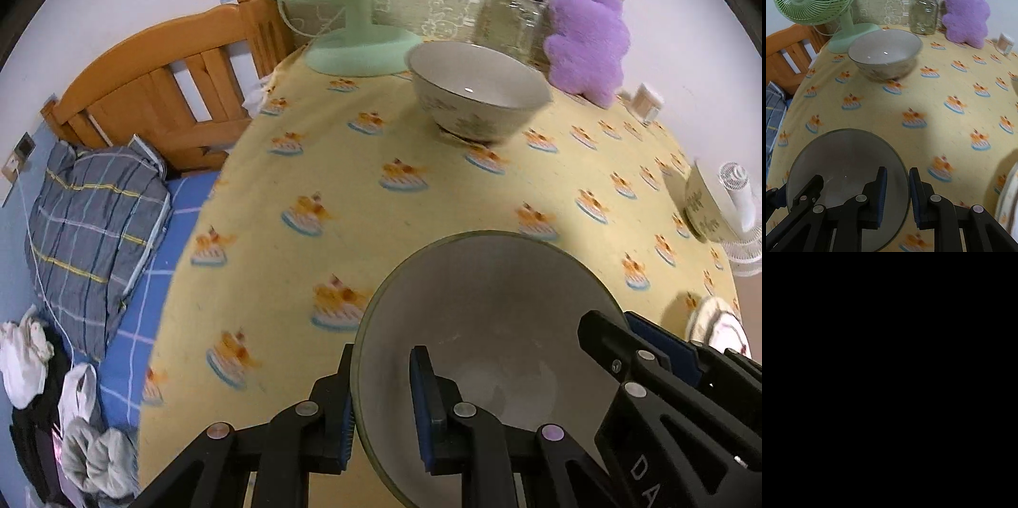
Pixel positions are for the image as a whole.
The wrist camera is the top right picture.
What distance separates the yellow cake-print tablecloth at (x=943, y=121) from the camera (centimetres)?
~21.2 cm

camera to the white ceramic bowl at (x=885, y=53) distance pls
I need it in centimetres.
~25.3 cm

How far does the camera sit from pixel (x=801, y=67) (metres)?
~0.553 m

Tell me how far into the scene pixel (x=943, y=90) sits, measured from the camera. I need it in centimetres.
~24.0 cm

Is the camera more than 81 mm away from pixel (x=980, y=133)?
Yep

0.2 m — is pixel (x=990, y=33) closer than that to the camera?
Nope

